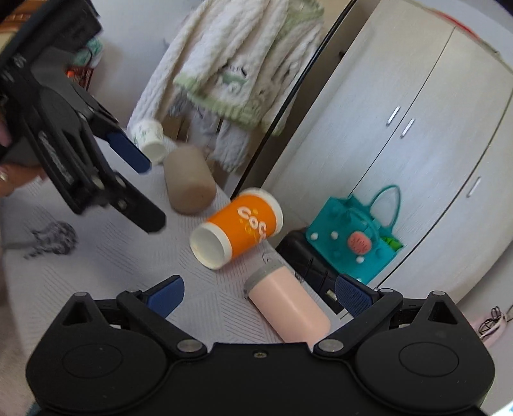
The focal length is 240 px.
> If the left and right halves of the photo were swapped, would the teal bag seen at (342, 217) end up in the left half?
yes
> With image rows numbered from the top starting at zero, is the row number of the orange paper cup seen at (253, 217) smaller than that of the beige cup seen at (275, 291)?
yes
> If the two vertical halves of the frame changed places, would the teal bag seen at (342, 217) be found to the left of the centre line?
yes
